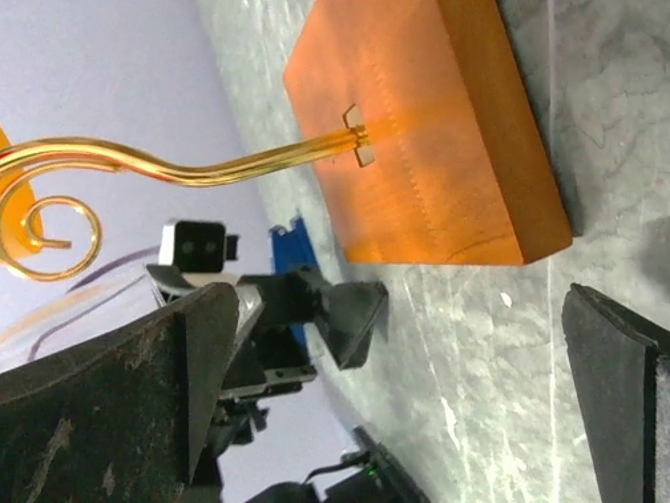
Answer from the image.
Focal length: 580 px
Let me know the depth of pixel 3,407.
0.077 m.
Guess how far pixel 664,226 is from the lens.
0.126 m.
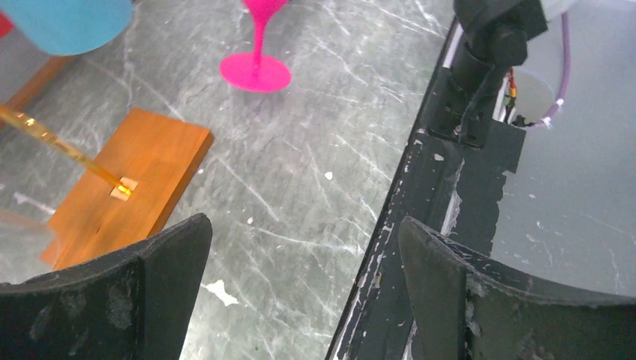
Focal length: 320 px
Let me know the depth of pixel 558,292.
0.063 m.
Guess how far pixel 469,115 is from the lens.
0.402 m.
